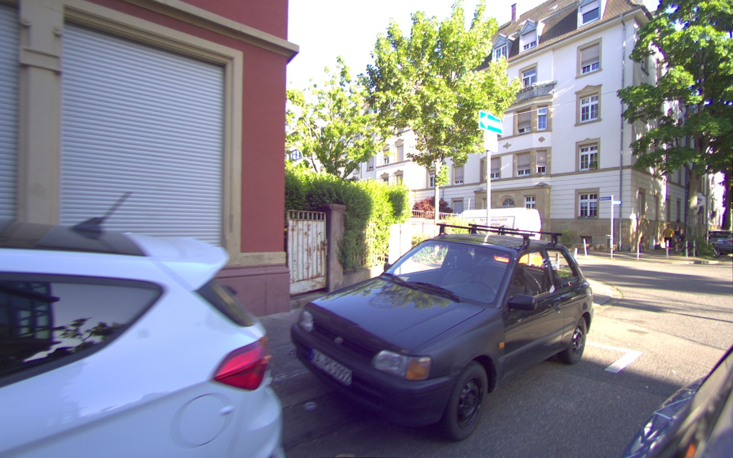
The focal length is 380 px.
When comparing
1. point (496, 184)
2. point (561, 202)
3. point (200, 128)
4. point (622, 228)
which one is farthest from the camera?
point (496, 184)

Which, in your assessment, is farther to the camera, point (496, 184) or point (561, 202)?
point (496, 184)

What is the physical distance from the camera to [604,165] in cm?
2438

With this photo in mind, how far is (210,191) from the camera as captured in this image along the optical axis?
17.5 ft

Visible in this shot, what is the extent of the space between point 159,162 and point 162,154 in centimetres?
11

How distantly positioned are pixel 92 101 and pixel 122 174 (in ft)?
2.79

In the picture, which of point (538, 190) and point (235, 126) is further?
point (538, 190)

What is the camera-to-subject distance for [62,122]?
4.29 meters

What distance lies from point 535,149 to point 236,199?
89.4 feet

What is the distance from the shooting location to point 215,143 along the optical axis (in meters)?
5.37

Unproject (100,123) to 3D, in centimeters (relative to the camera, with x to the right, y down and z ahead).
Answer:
(-309, -115, 448)

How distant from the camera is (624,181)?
23333 mm

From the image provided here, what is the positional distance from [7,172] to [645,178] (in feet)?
98.7

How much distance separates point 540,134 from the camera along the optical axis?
90.9 ft

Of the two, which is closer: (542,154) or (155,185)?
(155,185)

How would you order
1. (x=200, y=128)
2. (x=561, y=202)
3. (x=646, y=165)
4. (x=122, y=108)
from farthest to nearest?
(x=561, y=202) > (x=646, y=165) > (x=200, y=128) > (x=122, y=108)

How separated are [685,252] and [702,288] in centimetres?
1512

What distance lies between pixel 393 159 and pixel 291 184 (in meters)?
33.3

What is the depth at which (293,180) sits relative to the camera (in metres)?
10.9

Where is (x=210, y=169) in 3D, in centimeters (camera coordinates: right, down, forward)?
(-212, -74, 531)

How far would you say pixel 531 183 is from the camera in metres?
28.1

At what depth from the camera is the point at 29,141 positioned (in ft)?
12.9

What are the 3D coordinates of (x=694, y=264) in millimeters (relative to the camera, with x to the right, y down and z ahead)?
(13407, 1554, 15252)
